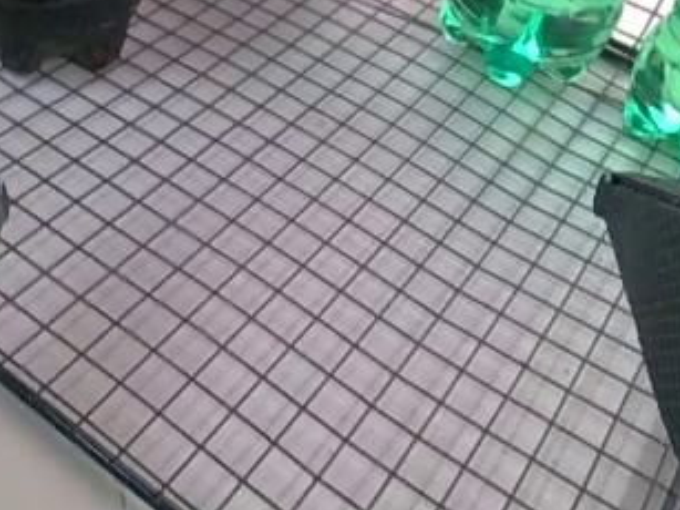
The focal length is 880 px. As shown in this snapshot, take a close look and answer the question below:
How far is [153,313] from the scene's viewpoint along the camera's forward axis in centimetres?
23.6

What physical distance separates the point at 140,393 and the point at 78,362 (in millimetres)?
18

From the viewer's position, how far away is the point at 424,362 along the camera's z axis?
248 millimetres

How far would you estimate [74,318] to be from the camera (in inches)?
8.98

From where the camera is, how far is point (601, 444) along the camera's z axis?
0.803ft

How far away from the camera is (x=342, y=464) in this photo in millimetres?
222

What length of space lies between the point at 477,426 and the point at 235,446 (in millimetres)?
64

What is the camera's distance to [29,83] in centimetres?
28.5

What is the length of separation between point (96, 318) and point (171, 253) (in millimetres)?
32

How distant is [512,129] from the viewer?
0.329m

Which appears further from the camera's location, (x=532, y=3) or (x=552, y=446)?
(x=532, y=3)

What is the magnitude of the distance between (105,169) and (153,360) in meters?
0.072

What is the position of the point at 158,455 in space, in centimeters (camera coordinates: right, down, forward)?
(-4.3, 4.7, 21.0)

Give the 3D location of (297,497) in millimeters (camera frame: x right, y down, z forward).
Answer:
(-10, 57, 214)

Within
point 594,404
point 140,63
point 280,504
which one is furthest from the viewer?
point 140,63

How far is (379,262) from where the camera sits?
268mm

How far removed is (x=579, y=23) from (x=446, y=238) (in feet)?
0.324

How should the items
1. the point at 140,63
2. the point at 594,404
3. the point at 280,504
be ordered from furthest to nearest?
1. the point at 140,63
2. the point at 594,404
3. the point at 280,504

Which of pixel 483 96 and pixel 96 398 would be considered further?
pixel 483 96

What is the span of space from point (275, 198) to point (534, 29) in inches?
4.62

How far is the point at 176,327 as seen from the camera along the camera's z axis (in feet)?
0.771

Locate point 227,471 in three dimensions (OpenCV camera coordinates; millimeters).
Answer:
(-27, 51, 212)

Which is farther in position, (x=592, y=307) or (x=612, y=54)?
(x=612, y=54)
